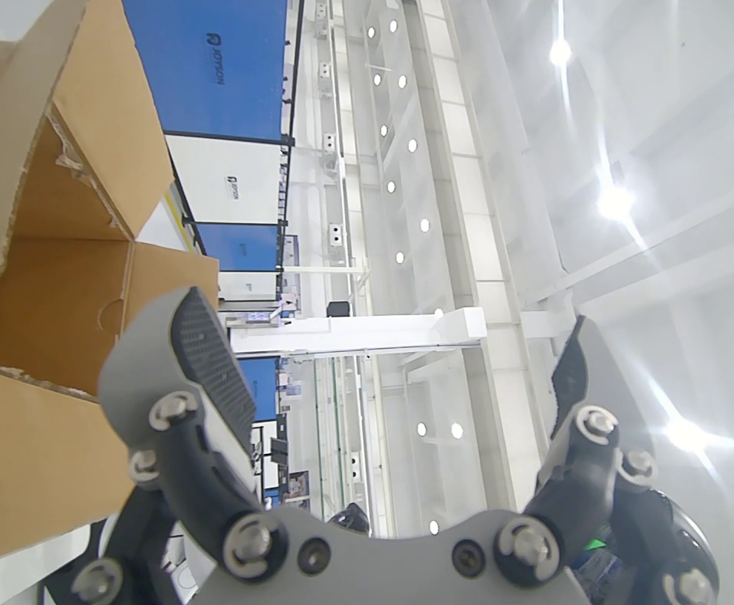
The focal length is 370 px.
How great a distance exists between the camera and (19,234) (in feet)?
1.596

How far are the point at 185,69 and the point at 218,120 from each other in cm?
44.5

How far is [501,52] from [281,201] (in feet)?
13.465

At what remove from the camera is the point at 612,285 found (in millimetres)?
4029

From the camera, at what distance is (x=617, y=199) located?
3.829m

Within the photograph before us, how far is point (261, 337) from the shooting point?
6515 millimetres

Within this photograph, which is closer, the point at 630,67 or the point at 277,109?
the point at 277,109

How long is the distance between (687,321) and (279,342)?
18.459 feet

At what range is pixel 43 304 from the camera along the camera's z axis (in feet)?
1.581

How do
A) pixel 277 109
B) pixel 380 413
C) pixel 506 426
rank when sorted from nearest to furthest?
pixel 277 109 < pixel 506 426 < pixel 380 413

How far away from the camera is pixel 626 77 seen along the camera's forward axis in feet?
11.906

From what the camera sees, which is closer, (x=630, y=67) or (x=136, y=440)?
(x=136, y=440)

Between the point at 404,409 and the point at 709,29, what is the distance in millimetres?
6806

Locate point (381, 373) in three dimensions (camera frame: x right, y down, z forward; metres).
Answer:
(0.315, 1.471, 7.587)

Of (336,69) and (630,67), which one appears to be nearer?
(630,67)

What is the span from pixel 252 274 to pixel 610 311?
4.706m

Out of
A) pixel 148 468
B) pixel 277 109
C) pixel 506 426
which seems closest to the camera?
pixel 148 468

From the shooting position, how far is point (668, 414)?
346.6 cm

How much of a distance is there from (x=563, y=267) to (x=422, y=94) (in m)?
4.042

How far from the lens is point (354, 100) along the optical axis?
315.69 inches

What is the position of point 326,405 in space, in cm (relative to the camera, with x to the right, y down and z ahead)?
(-83.7, 215.1, 773.8)

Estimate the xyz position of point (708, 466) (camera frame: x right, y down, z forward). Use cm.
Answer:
(321.4, 156.6, 310.1)

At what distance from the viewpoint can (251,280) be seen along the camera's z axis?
561.6 centimetres
